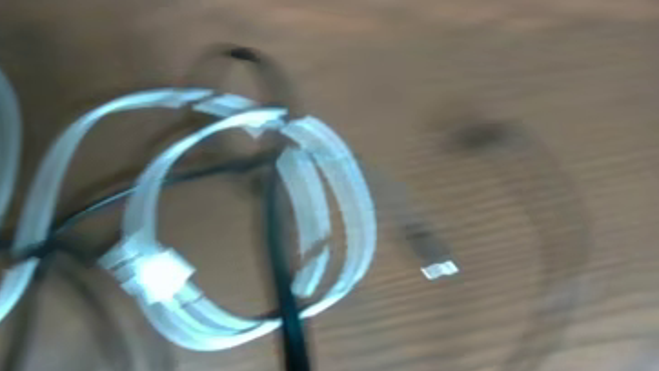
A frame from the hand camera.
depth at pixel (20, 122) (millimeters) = 210
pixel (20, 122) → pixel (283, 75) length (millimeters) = 109
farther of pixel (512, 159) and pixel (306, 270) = pixel (512, 159)
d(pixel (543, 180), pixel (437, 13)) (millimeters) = 104
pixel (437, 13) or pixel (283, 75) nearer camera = pixel (283, 75)
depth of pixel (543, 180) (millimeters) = 321
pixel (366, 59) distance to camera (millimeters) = 286
